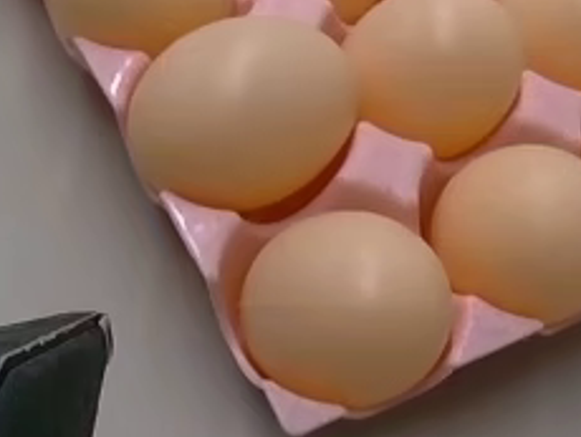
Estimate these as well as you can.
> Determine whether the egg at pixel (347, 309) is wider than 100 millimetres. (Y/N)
N
